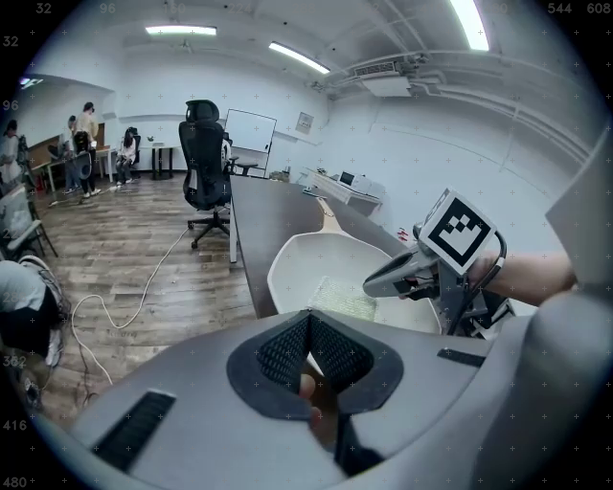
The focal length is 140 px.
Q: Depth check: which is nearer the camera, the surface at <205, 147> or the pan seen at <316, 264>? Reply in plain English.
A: Between the surface at <205, 147> and the pan seen at <316, 264>, the one closer to the camera is the pan seen at <316, 264>.
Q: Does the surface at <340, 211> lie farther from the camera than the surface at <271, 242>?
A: yes
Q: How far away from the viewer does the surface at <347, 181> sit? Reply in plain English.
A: In camera coordinates, the surface at <347, 181> has a depth of 226.0cm.
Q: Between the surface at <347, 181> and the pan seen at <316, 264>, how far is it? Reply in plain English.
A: Straight-line distance, the pan seen at <316, 264> to the surface at <347, 181>: 228.5cm.
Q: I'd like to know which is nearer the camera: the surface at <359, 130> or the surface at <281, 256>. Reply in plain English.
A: Comparing how far the surface at <359, 130> and the surface at <281, 256> are from the camera, the nearer is the surface at <281, 256>.
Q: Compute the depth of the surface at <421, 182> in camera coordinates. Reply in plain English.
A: The scene depth at the surface at <421, 182> is 202.8cm.
